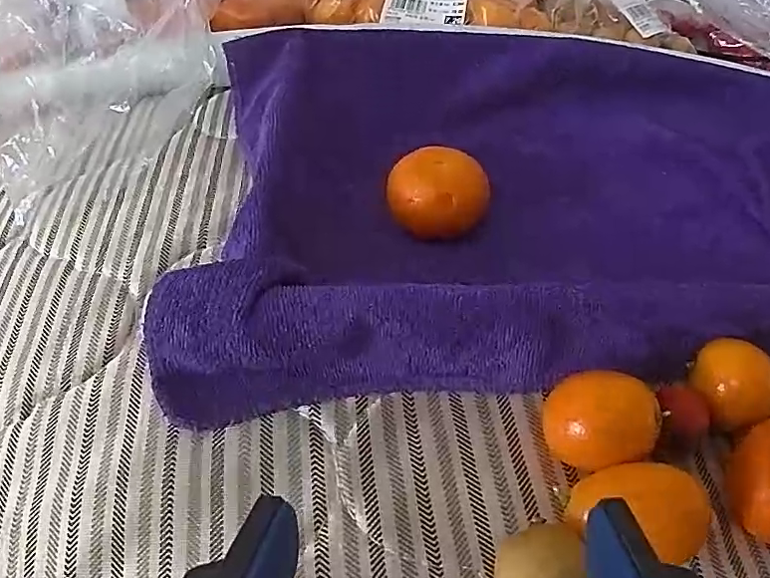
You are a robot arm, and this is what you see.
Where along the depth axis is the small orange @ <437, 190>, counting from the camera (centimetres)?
22.6 cm

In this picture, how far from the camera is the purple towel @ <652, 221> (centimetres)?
26.8 cm

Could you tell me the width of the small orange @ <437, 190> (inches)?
1.6 in

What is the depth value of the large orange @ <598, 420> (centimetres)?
17.2 cm

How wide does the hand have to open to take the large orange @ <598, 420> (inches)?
1.4 in

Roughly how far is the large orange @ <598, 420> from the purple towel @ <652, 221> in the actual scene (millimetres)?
136 mm

